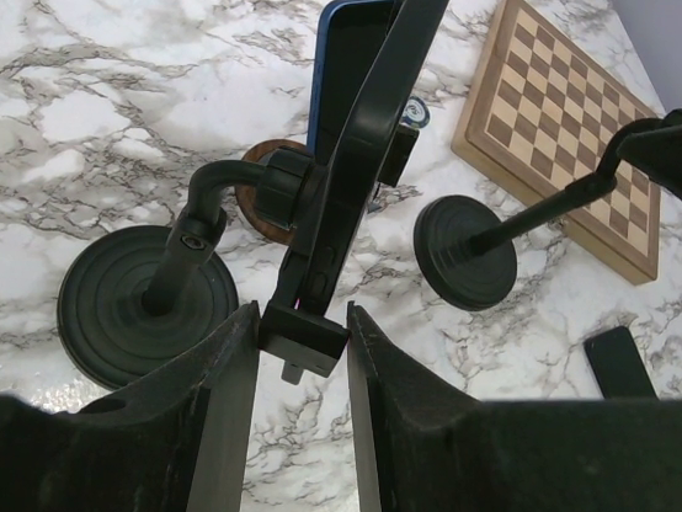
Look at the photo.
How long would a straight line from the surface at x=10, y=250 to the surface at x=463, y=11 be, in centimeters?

56.5 cm

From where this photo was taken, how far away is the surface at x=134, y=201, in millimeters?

332 mm

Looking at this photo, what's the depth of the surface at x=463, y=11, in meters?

0.605 m

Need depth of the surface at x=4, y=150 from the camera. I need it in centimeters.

30.2 cm

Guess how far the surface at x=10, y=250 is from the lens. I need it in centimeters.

28.6 cm

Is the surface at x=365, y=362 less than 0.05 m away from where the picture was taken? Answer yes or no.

no

